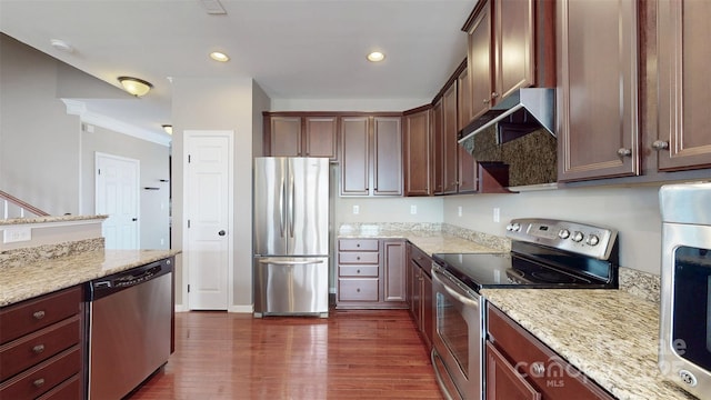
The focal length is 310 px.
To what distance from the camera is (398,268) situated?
355cm

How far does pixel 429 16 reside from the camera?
88.1 inches

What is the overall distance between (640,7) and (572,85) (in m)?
0.31

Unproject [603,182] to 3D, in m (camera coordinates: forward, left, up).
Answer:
(1.09, -0.87, 0.06)

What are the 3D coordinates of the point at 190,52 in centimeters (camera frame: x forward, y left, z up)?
(287, 152, 135)

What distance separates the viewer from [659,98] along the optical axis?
85 centimetres

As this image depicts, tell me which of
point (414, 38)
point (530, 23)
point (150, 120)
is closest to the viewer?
point (530, 23)

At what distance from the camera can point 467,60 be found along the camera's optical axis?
2.27 metres

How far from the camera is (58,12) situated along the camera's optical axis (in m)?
2.25

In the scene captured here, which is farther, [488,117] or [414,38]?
[414,38]

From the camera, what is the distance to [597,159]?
42.6 inches

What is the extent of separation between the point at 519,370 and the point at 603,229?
2.61 feet

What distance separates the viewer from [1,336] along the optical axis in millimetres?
1229

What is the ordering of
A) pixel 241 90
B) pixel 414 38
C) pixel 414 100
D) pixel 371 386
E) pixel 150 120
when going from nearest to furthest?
pixel 371 386 → pixel 414 38 → pixel 241 90 → pixel 414 100 → pixel 150 120

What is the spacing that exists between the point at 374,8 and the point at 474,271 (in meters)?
1.85

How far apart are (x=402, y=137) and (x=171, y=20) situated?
2547mm

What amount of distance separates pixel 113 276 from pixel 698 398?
2.34 m

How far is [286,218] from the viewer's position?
3.38m

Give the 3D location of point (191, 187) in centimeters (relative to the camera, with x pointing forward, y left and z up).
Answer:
(350, 184, 14)

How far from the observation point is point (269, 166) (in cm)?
337

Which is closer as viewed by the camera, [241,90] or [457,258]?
[457,258]

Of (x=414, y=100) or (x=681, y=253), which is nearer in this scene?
(x=681, y=253)

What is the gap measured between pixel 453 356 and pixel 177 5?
113 inches
